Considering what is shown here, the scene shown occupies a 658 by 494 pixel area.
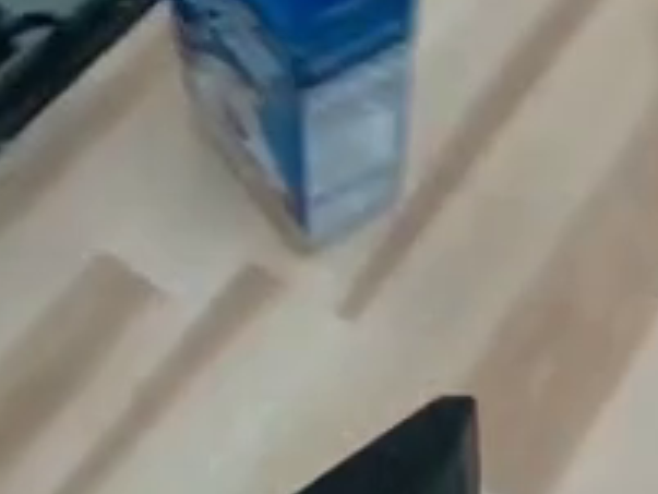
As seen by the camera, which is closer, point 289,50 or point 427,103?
point 289,50

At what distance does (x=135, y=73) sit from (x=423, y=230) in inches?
4.97

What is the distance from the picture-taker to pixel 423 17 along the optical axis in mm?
447

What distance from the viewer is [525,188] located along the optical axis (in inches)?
16.09

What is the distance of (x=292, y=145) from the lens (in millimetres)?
335

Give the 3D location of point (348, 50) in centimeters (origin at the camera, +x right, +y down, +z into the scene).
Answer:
(0.7, -5.4, 30.3)

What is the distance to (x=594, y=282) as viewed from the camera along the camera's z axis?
1.277ft

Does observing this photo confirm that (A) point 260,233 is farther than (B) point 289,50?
Yes

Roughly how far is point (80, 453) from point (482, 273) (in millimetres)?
147

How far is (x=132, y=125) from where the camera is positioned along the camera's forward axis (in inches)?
16.61

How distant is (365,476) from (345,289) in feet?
1.000

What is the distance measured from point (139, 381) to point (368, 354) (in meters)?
0.075

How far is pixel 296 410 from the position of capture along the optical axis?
369 millimetres

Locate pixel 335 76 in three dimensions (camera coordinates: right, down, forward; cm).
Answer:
(0.3, -4.8, 30.9)

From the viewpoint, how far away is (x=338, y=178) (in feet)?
1.178

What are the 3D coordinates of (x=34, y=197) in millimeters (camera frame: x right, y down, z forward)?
(-100, -17, 408)

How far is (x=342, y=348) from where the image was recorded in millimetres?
379

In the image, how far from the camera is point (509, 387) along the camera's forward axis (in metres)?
0.370

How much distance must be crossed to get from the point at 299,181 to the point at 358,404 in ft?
0.258

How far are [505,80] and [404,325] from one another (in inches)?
4.63
